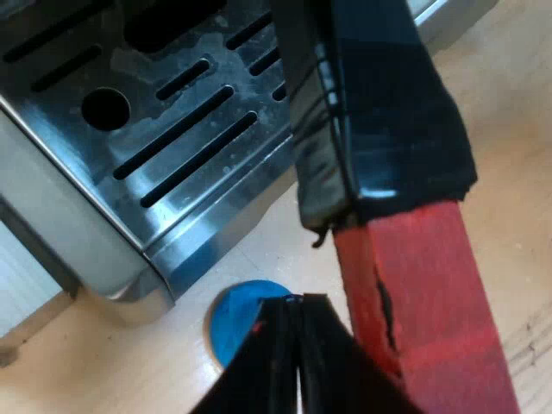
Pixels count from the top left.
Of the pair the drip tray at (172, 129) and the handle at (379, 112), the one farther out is the drip tray.
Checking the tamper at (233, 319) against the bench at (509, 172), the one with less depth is the tamper.
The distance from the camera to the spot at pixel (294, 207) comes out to 29.3 centimetres.
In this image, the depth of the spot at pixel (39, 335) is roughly 24.2 centimetres.
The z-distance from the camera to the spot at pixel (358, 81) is 9.8 centimetres.
